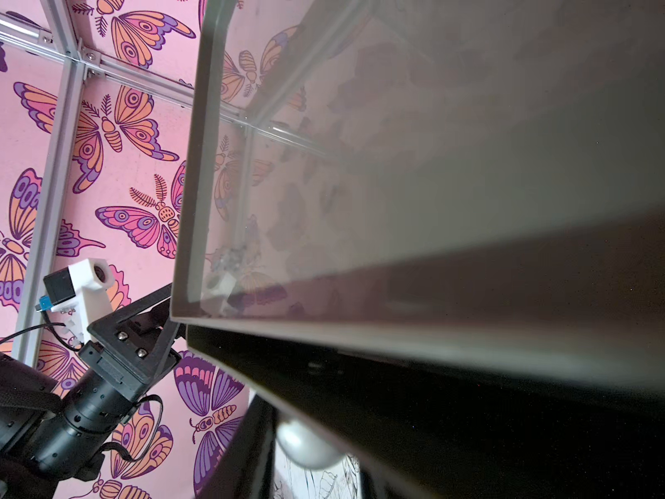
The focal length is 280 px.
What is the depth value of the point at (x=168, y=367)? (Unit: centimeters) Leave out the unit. 26.3
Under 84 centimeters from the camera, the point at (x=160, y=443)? yes
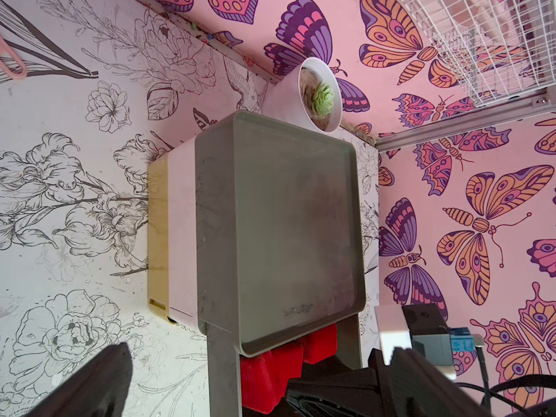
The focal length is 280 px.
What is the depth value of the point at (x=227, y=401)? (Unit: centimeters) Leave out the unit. 24.7
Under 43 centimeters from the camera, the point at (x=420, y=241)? no
